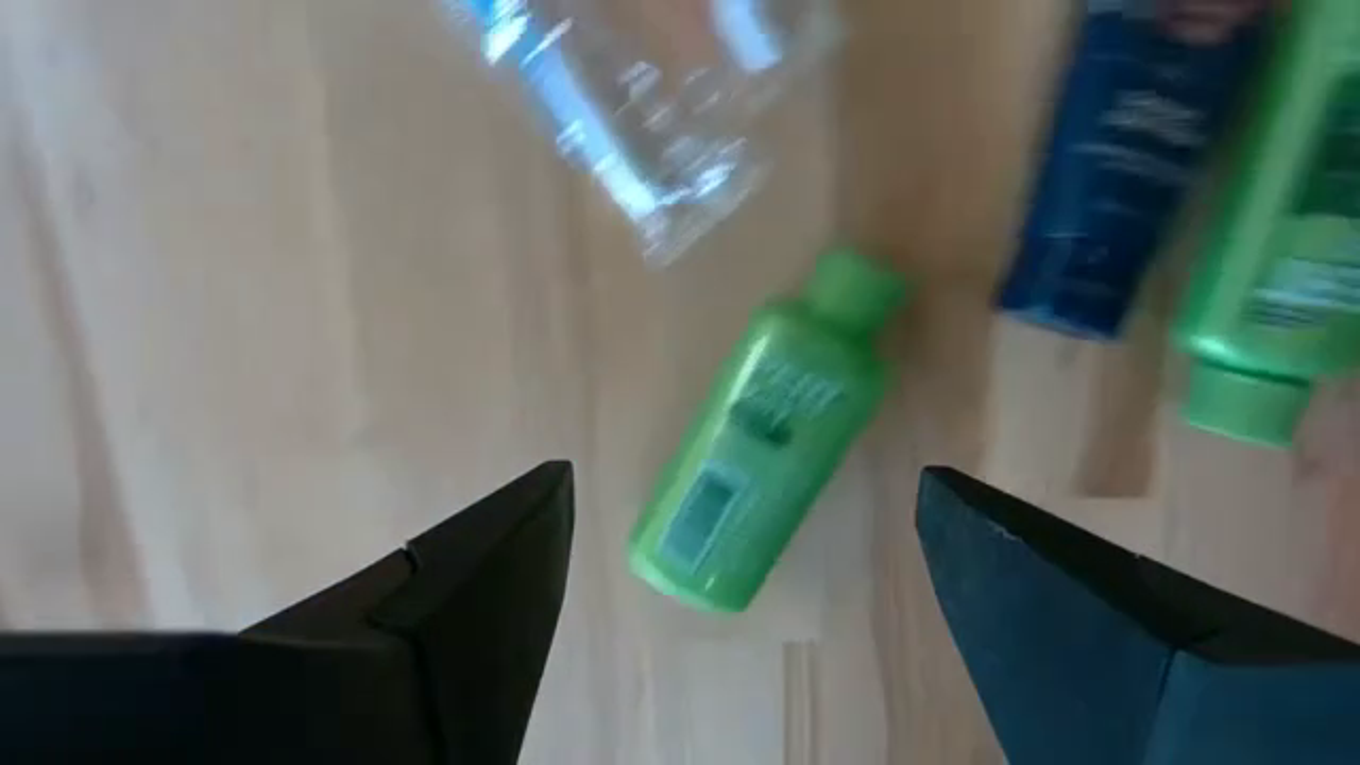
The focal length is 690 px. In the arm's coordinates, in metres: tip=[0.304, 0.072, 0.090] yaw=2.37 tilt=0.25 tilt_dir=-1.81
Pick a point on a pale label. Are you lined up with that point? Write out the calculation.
Pale label: pixel (763, 462)
Spot straight below the gripper: (758, 440)
Offset right in the picture: about 0.001 m
Offset up in the picture: about -0.005 m
Picture right, in the arm's axes = (cos(yaw), sin(yaw)) = (cos(2.37), sin(2.37)) = (-0.717, 0.697)
Picture up, in the arm's axes = (-sin(yaw), cos(yaw)) = (-0.697, -0.717)
Move = offset right * picture right + offset up * picture up = 0.001 * (-0.717, 0.697) + (-0.005) * (-0.697, -0.717) = (0.003, 0.004) m
Goal = tip + move = (0.304, 0.072) + (0.003, 0.004) = (0.307, 0.076) m
Length of the move = sqrt(0.003^2 + 0.004^2) = 0.005 m
Lined up (within 0.02 m)? 0.005 < 0.02, so yes
